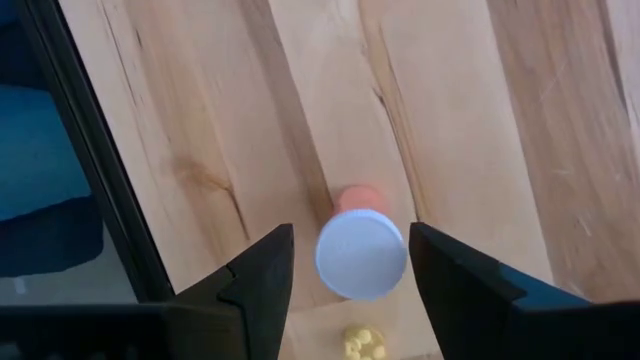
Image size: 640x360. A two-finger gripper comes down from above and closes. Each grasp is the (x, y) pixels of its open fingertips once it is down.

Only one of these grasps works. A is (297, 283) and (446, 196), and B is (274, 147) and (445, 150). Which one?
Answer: A

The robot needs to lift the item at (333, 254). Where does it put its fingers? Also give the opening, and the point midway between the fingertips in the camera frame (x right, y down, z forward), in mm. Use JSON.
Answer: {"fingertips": [[296, 227], [422, 226]], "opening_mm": 47, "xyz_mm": [12, 17, 121]}

